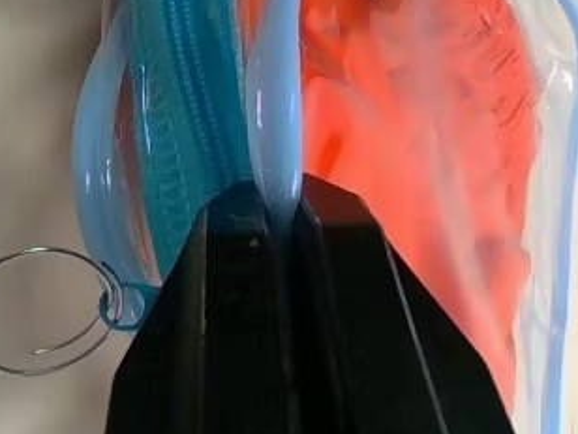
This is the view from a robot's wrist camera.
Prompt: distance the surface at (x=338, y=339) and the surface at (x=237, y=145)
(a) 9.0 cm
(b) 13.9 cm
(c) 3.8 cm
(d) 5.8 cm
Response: c

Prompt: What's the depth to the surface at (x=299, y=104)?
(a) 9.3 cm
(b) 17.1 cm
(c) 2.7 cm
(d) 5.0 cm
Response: a

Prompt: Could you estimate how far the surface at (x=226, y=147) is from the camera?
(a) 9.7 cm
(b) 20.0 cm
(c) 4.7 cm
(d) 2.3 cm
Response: a

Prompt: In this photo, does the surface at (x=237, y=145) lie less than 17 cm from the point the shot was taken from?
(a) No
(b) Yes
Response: b

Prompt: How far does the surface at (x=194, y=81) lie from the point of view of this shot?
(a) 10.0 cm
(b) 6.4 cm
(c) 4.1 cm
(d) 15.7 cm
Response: a

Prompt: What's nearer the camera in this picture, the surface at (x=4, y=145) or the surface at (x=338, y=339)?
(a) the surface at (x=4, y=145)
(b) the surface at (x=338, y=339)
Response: b

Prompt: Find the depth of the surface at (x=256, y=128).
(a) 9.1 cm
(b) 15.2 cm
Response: a

